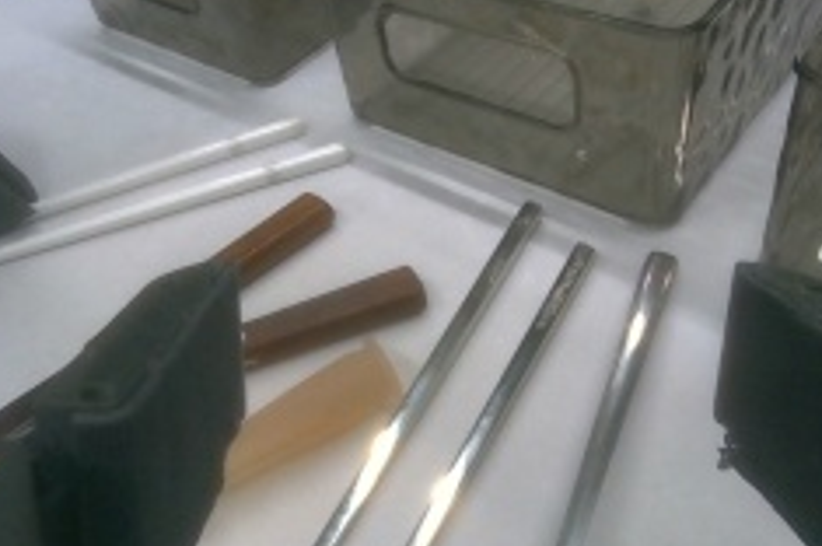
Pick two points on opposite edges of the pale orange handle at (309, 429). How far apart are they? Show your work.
True span ≈ 2.0 cm
Edge pixels: (288, 390), (322, 451)
Span in the image = √((322 - 288)² + (451 - 390)²) = 70 px
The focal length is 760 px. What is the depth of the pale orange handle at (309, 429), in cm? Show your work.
Depth = focal length · true span / span in the image = 760 · 2.0 / 70 = 21.7 cm
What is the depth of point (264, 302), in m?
0.265
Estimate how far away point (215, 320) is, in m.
0.087
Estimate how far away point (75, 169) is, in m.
0.340
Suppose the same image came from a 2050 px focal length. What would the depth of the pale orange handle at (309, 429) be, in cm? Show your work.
Depth = focal length · true span / span in the image = 2050 · 2.0 / 70 = 58.6 cm
